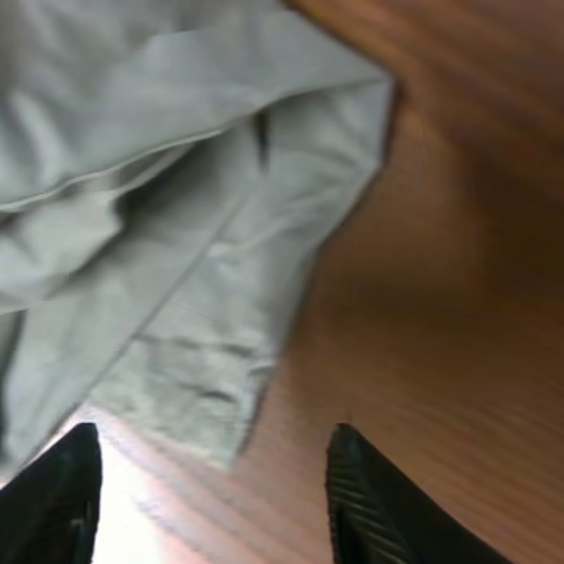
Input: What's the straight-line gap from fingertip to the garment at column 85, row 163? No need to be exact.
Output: The garment at column 85, row 163 sits 3 in from the gripper's fingertips.
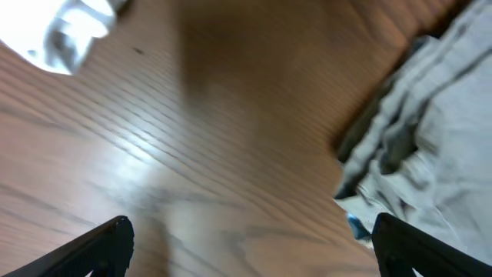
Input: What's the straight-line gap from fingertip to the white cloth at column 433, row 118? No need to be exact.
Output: The white cloth at column 433, row 118 sits 9 in from the gripper's fingertips.
